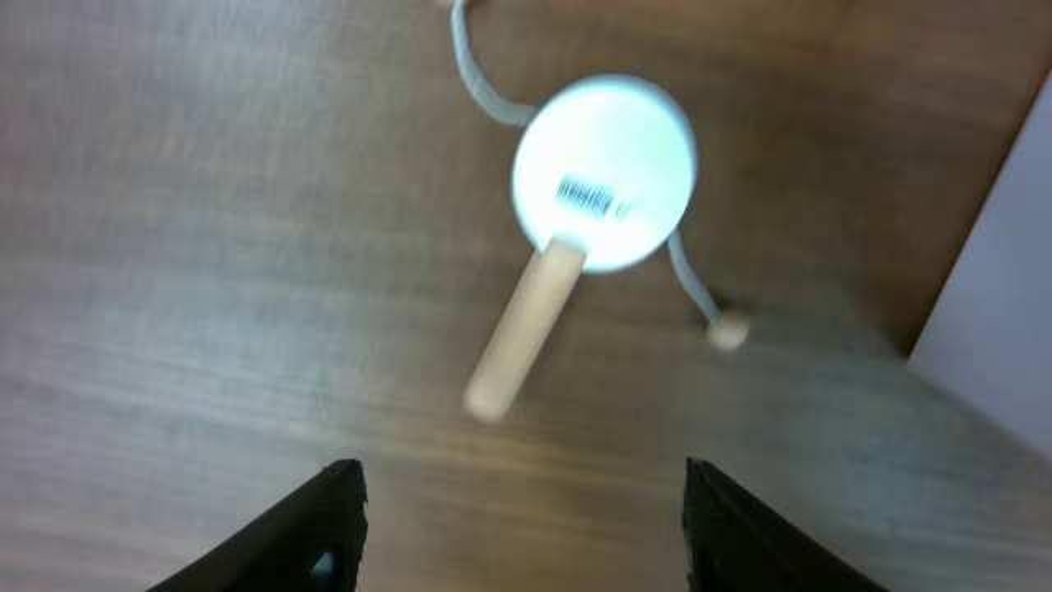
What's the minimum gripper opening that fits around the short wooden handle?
0.6 in

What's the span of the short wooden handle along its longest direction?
2.3 in

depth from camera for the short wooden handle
5.9 in

